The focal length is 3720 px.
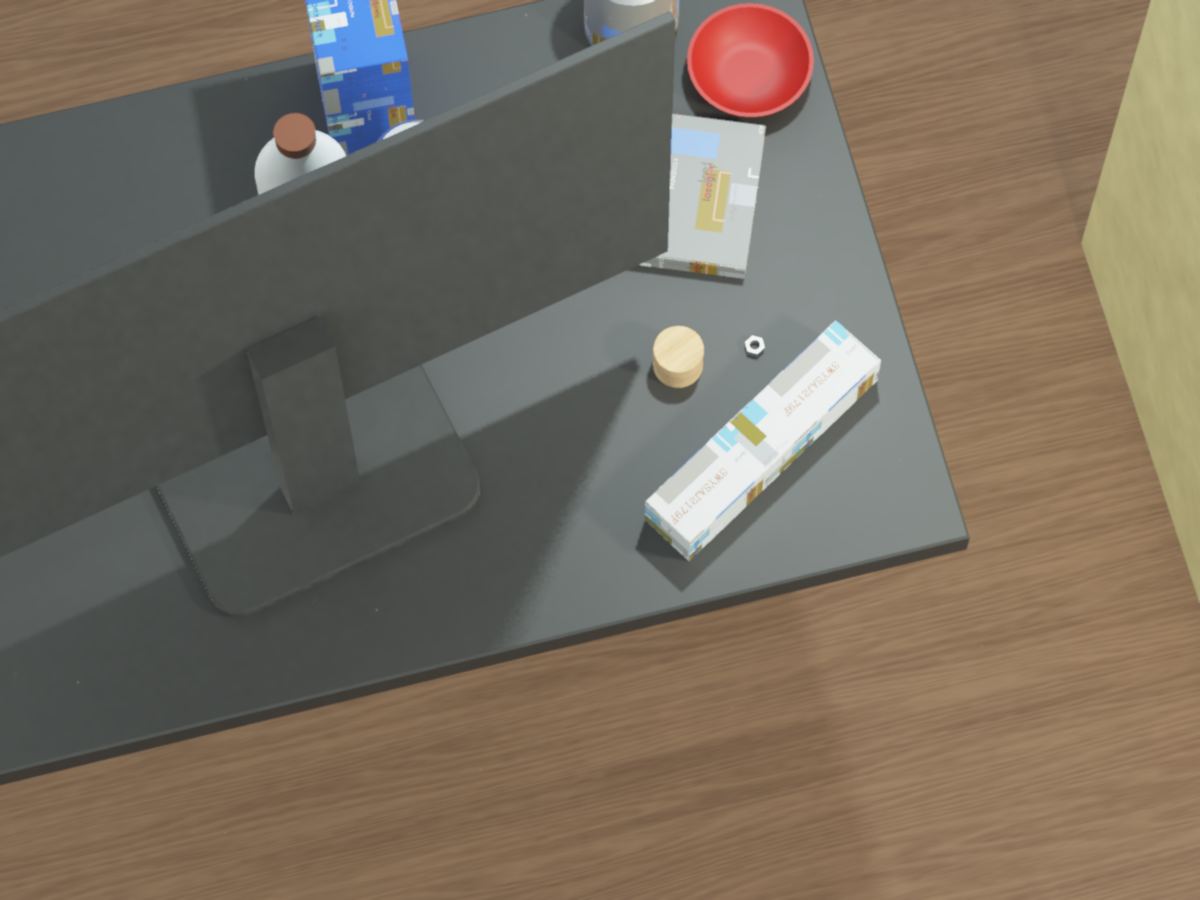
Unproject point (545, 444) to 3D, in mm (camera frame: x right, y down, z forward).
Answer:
(-41, -4, 2805)

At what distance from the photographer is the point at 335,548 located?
9.073 ft

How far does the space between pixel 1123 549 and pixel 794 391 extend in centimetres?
93.2

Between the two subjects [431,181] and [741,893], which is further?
[741,893]

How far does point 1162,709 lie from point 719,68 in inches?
37.77

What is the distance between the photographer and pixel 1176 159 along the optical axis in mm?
3292

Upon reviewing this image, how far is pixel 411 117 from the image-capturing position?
2.820 m

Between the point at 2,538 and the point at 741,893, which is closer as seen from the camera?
the point at 2,538

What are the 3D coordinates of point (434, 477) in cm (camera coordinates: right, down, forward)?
(-12.4, 2.1, 278.5)

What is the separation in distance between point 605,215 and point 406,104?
25.0 cm

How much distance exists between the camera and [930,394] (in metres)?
3.679

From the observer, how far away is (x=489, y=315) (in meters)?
2.684

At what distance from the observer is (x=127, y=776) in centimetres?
354.3

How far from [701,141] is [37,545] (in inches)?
23.39

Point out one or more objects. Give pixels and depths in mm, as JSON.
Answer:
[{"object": "monitor", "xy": [330, 327], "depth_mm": 2569}, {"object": "bowl", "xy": [750, 60], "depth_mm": 2914}]

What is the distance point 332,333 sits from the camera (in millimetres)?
2580

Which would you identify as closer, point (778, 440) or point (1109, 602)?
point (778, 440)

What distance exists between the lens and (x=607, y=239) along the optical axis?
2662 mm
